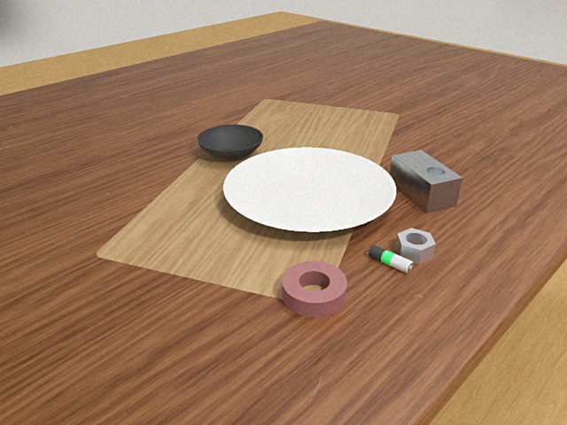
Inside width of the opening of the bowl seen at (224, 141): 4 in
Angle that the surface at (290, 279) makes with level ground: 0°
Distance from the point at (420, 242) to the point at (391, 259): 2 in
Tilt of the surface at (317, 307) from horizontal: 89°
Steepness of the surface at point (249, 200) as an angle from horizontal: 27°
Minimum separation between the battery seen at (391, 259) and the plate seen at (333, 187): 1 in
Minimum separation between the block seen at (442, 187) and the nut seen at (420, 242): 3 in
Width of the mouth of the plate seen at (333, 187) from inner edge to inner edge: 9 in
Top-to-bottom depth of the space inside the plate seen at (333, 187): 1 in
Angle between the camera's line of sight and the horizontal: 32°
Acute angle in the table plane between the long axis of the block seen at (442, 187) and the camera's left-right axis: 68°
